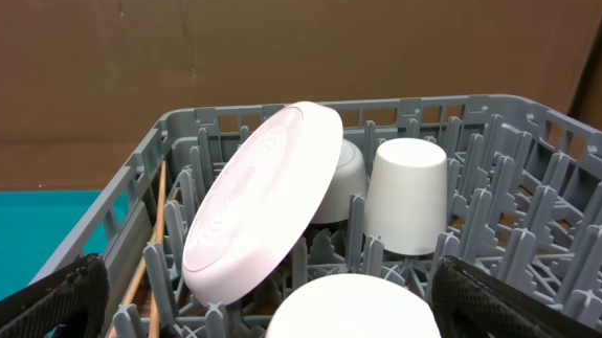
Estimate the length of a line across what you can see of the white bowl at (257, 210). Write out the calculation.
True span ≈ 16.4 cm
Edges: (197, 298), (325, 107)
Span in the image = sqrt((325 - 197)^2 + (298 - 107)^2) = 230 px
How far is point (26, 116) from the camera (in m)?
0.643
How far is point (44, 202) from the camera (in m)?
0.456
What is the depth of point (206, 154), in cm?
46.1
